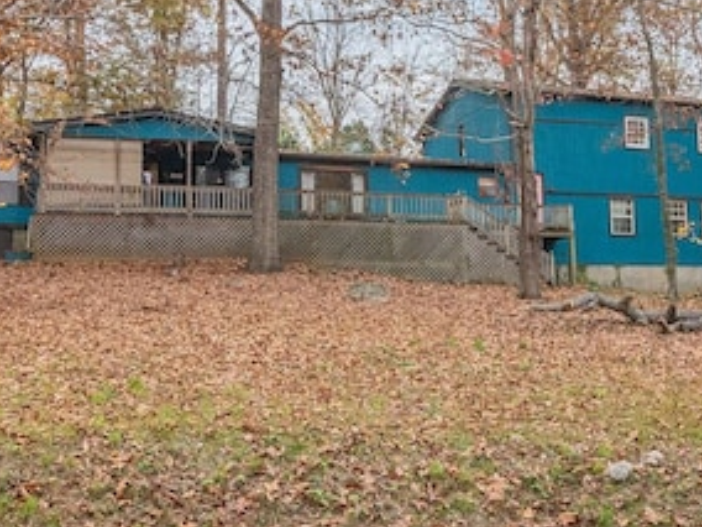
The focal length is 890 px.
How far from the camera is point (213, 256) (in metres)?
21.1

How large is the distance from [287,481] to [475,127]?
2323cm

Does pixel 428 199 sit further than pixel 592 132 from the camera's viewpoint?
No

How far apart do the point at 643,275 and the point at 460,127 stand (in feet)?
25.3

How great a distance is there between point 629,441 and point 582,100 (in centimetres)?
2084

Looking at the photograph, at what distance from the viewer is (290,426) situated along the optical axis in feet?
22.4

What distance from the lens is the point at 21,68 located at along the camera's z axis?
808 inches

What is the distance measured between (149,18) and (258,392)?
17.5m

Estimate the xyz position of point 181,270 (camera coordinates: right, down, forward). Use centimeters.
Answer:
(-336, 11, 1848)

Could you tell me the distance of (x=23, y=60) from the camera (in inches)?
764

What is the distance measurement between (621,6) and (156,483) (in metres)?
18.4

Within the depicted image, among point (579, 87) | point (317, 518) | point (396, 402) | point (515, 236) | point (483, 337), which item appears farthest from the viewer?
point (579, 87)

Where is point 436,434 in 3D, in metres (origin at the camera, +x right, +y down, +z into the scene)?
(0.67, 1.29, 6.93)

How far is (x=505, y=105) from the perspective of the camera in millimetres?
23069

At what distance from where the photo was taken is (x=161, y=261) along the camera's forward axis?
65.8 feet

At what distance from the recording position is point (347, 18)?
692 inches

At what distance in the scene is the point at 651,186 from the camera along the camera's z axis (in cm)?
2657

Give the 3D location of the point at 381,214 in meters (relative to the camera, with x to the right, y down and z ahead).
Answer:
(0.78, -1.22, 21.63)

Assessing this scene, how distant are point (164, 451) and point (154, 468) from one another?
0.79ft

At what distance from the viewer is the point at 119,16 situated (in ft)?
65.8

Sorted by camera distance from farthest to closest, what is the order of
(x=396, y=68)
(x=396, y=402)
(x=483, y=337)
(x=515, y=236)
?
1. (x=515, y=236)
2. (x=396, y=68)
3. (x=483, y=337)
4. (x=396, y=402)

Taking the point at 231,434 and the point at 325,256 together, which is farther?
the point at 325,256

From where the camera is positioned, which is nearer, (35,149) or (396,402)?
(396,402)
